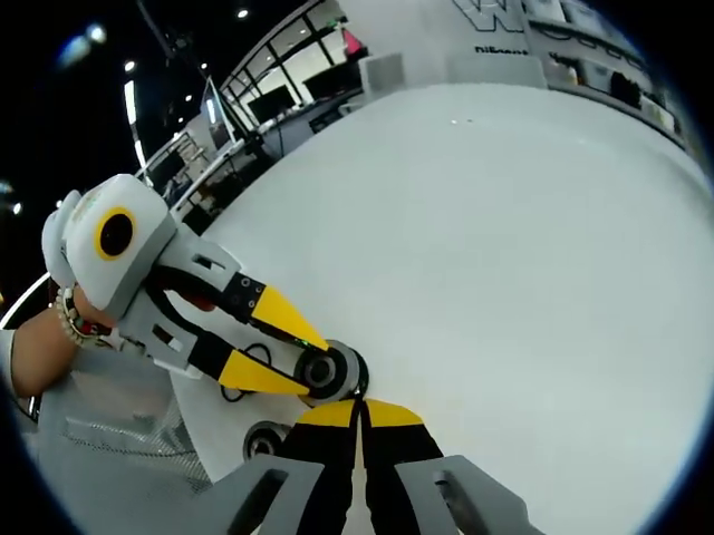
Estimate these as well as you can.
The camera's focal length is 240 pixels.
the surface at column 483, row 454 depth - 3 inches
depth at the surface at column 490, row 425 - 4 inches
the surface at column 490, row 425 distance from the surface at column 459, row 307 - 3 inches
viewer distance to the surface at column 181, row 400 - 7 inches
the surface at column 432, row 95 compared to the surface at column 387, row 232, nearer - The surface at column 387, row 232
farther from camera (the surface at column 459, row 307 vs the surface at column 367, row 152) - The surface at column 367, row 152
